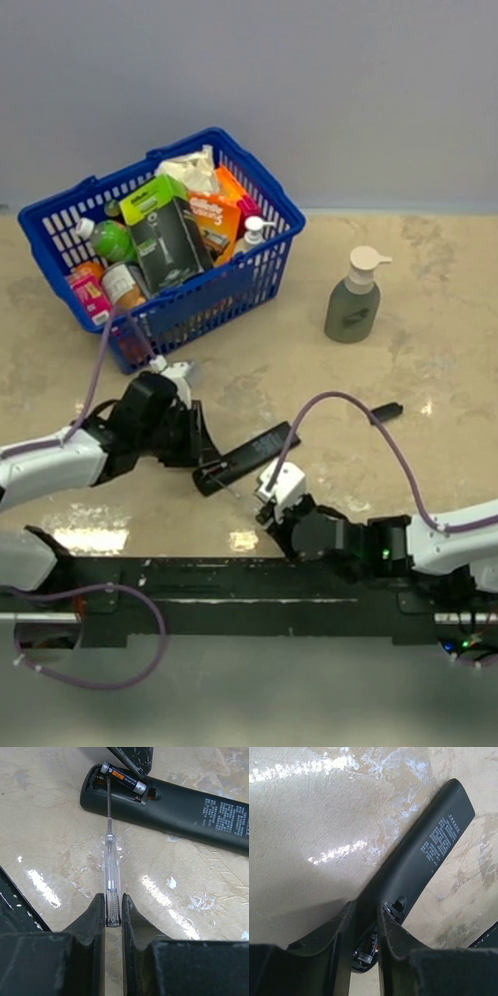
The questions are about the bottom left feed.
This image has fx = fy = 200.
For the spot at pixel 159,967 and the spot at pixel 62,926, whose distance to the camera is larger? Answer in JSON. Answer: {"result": "spot at pixel 62,926"}
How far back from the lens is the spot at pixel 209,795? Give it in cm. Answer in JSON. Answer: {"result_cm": 18.7}
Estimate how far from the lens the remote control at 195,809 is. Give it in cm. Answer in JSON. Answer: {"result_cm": 18.2}
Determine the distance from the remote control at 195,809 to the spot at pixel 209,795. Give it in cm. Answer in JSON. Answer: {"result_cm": 2.1}
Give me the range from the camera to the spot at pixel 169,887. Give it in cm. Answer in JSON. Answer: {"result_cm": 18.4}
